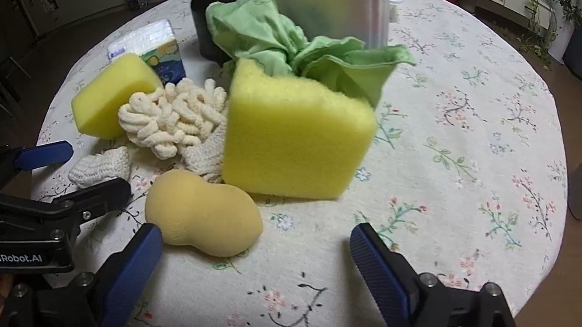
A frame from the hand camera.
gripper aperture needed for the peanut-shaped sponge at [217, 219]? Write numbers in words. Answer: Three centimetres
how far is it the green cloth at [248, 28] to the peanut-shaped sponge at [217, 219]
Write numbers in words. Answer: Eleven centimetres
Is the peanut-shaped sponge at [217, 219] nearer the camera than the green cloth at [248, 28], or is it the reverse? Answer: The peanut-shaped sponge
